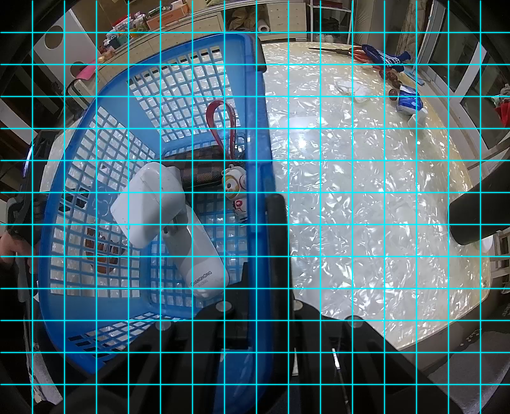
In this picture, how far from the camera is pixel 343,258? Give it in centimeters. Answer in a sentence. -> The distance between the lens and pixel 343,258 is 17.9cm.
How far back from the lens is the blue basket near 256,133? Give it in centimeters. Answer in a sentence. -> Relative to the camera, the blue basket near 256,133 sits at a depth of 7.2cm.
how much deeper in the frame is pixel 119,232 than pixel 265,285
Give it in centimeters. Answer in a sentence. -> The camera's distance to pixel 119,232 is greater than its distance to pixel 265,285 by 10.8cm.
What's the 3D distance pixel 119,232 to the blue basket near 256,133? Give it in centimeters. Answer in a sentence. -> The distance from pixel 119,232 to the blue basket near 256,133 is 17.6cm.
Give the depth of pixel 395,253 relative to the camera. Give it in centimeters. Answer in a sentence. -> Pixel 395,253 sits 17.0cm from the camera.
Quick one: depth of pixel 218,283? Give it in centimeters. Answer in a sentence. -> Pixel 218,283 is at a depth of 16.7cm.
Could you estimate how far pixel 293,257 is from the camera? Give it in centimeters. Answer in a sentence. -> Relative to the camera, pixel 293,257 sits at a depth of 18.7cm.
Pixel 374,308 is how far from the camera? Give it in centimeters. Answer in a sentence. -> The distance between the lens and pixel 374,308 is 15.8cm.
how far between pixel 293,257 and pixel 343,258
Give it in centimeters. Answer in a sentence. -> Measured in 3D, the distance from pixel 293,257 to pixel 343,258 is 5.1cm.
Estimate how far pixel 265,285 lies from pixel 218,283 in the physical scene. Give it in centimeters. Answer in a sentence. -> Going straight from pixel 218,283 to pixel 265,285 covers 12.2cm.
